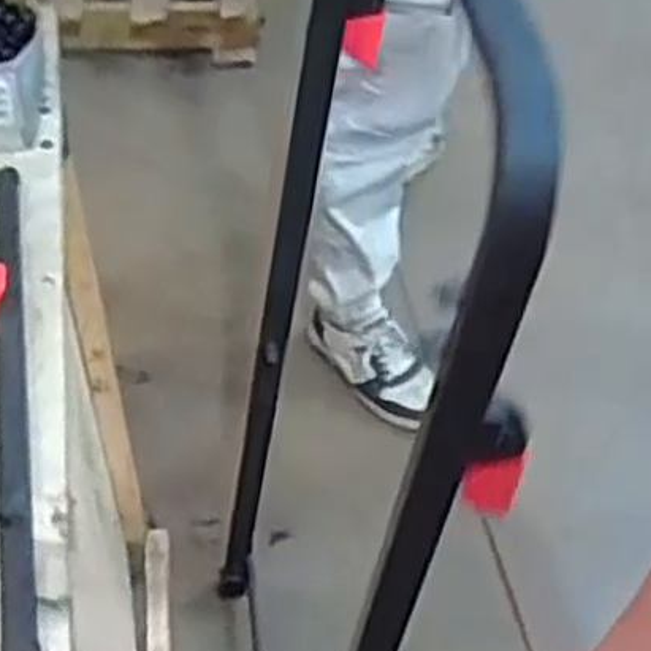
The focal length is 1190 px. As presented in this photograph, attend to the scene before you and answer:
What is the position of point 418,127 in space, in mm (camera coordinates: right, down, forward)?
(147, -312, 1886)

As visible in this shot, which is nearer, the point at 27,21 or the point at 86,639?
the point at 27,21

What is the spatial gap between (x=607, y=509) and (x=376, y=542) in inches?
14.71

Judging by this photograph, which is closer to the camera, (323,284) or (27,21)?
(27,21)

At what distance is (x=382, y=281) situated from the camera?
2036 mm

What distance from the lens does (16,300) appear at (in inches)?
38.05

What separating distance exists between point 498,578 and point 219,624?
0.405 meters

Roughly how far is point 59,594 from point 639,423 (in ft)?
3.427

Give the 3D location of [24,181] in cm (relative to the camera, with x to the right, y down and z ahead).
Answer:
(-29.3, -14.0, 114.4)

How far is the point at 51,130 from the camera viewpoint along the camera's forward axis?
47.36 inches

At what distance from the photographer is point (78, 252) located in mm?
1332

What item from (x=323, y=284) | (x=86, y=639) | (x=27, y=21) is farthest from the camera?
(x=323, y=284)

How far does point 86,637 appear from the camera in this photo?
4.834 feet

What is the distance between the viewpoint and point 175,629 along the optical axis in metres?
1.643

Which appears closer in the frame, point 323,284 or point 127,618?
point 127,618

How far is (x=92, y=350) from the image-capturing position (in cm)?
139.9

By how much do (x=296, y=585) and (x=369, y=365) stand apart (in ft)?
1.339

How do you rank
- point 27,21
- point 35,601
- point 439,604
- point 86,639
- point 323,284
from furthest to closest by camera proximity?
point 323,284 > point 439,604 > point 86,639 > point 27,21 > point 35,601

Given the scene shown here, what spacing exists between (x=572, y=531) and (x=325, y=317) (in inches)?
23.27

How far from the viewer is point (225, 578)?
165.6 cm

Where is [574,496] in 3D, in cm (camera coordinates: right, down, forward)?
(34.3, 23.7, 165.6)

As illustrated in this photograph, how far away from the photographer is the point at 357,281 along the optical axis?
2.034 metres

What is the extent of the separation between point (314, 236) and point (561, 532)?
63.0 cm
